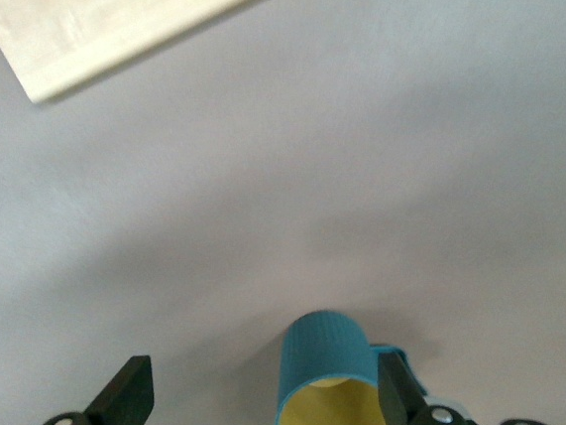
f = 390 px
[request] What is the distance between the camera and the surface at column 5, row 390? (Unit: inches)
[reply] about 13 in
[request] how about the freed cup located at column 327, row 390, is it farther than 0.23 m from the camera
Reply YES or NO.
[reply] YES
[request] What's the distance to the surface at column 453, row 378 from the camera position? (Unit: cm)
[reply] about 34 cm
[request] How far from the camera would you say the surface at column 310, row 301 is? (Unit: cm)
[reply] about 32 cm
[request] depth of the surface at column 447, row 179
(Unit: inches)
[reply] about 12 in
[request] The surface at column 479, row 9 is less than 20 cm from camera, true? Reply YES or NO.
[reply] NO
